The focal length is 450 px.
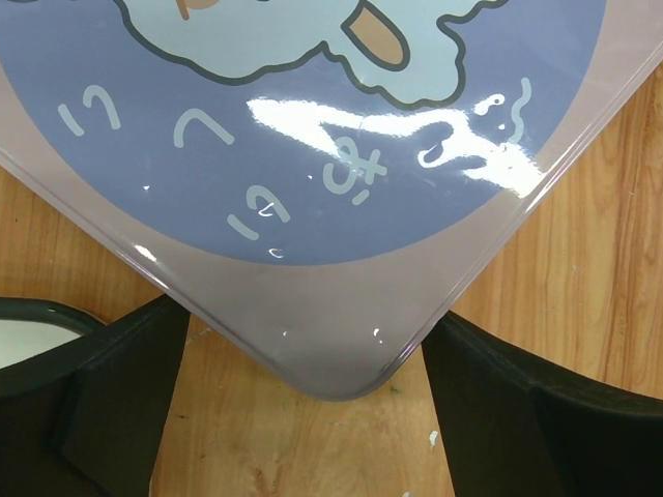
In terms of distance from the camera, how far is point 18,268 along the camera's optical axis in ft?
0.56

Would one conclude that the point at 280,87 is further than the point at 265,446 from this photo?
No

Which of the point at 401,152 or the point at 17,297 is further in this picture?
the point at 17,297

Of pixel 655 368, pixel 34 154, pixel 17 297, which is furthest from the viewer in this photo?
pixel 655 368

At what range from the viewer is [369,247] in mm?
120

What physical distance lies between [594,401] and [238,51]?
10.9 centimetres

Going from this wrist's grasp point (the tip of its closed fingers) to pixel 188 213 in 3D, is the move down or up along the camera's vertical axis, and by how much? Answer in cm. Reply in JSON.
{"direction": "up", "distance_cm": 2.9}

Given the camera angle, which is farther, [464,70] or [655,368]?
[655,368]

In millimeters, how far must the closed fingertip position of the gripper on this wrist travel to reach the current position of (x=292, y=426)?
61

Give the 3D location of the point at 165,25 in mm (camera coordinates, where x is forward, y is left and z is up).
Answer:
(113, 43, 58)

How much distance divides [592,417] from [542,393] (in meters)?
0.01

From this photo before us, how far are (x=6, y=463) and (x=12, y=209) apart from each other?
0.15 m

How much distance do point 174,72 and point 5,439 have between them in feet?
0.30

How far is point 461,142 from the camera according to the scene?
12.0 centimetres

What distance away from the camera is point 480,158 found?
120mm

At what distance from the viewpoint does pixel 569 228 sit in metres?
0.19

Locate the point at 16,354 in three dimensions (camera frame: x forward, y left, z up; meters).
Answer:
(0.165, 0.123, -0.041)

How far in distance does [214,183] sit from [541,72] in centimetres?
9.0

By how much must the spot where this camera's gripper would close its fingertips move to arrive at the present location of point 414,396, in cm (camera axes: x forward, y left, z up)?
(3.5, -4.4, -4.0)

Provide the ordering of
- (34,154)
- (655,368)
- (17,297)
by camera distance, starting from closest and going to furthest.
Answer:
(34,154), (17,297), (655,368)

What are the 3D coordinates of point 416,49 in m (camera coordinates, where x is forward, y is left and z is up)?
(0.119, -0.022, 0.052)

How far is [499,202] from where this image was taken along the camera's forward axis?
0.12 metres

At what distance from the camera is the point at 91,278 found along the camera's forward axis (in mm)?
173

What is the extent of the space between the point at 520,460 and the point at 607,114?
90 mm

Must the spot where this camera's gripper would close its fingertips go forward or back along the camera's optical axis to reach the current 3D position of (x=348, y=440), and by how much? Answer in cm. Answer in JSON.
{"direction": "forward", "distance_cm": 3.3}

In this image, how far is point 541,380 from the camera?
0.279 feet

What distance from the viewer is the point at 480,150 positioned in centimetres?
12.0
